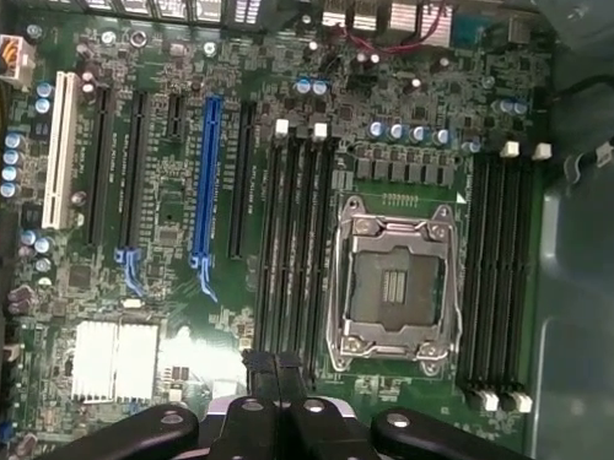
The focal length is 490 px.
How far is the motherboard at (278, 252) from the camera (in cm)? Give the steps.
Real size ≈ 30.1 cm
Edge pixels: (21, 238), (533, 267)
Size in pixels = √((533 − 21)² + (267 − 238)²) = 513 px
Distance = focal length × real size / size in pixels = 490 × 30.1 / 513 = 28.8 cm
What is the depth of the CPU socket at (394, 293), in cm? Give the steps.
Real size ≈ 8.3 cm
Edge pixels: (392, 358), (398, 217)
Size in pixels = √((398 − 392)² + (358 − 217)²) = 141 px
Distance = focal length × real size / size in pixels = 490 × 8.3 / 141 = 28.8 cm
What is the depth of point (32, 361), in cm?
27.1
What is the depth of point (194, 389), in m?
0.277
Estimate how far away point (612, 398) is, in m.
0.238
